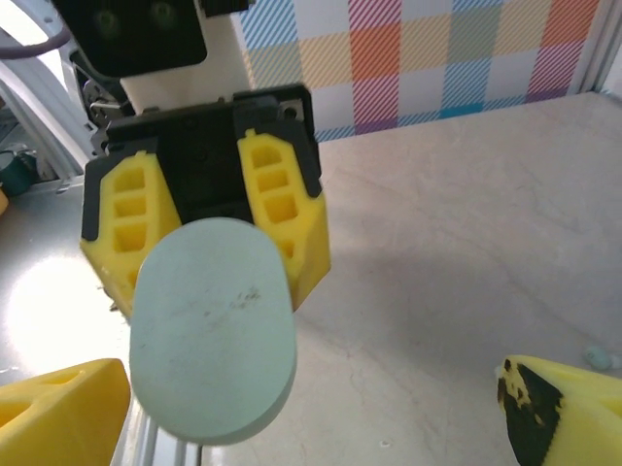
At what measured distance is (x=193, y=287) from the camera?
0.10 m

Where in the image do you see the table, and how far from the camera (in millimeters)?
(467, 243), 481 millimeters

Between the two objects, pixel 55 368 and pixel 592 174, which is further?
pixel 592 174

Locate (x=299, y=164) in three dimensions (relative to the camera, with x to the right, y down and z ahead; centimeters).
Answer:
(-0.2, -2.4, 13.4)

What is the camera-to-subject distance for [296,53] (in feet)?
2.13

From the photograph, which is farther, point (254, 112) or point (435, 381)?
point (435, 381)

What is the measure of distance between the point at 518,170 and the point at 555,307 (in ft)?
0.81

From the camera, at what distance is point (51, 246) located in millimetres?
591

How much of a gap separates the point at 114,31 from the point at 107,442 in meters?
0.12

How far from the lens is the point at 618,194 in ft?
1.66

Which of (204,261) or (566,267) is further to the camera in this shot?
(566,267)

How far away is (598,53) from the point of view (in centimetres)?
70.1

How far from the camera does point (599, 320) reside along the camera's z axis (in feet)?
1.26

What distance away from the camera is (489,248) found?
1.541 feet

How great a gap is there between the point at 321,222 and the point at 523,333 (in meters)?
0.35

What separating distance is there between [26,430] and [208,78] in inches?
5.48

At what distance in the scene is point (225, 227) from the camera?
0.359 feet

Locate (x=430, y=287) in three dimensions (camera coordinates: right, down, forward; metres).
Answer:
(0.143, 0.062, 0.440)
